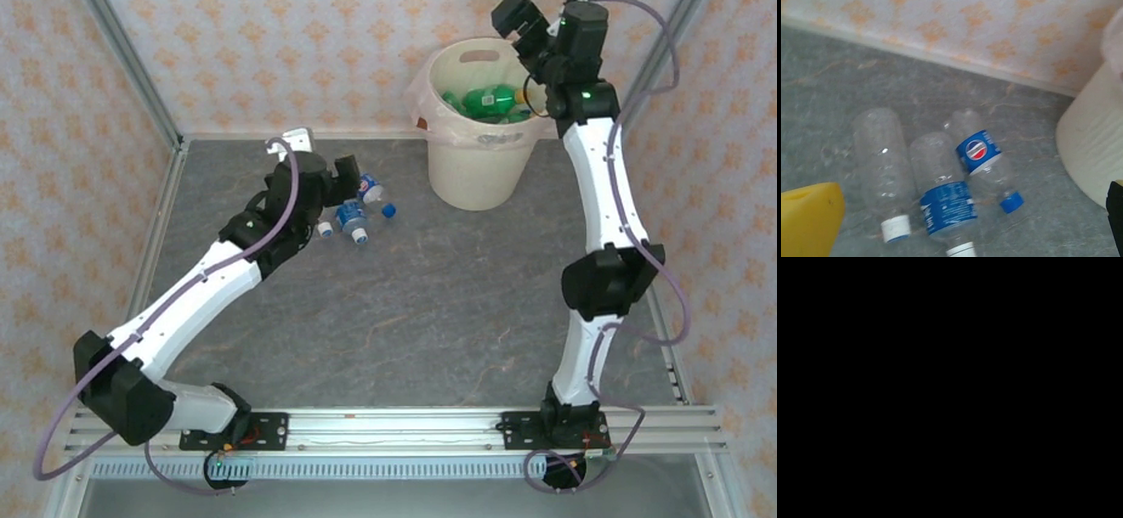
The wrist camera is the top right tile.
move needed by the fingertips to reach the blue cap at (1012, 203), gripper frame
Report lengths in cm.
5.3 cm to the right, 21.4 cm down and 19.3 cm forward
